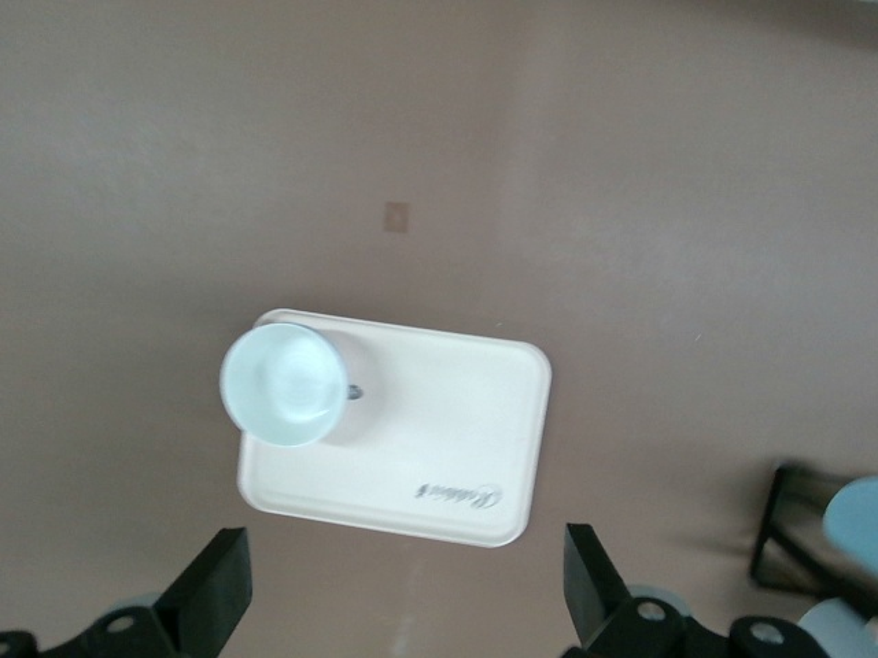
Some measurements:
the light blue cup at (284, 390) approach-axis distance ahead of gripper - 371 millimeters
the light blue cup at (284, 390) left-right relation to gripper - left
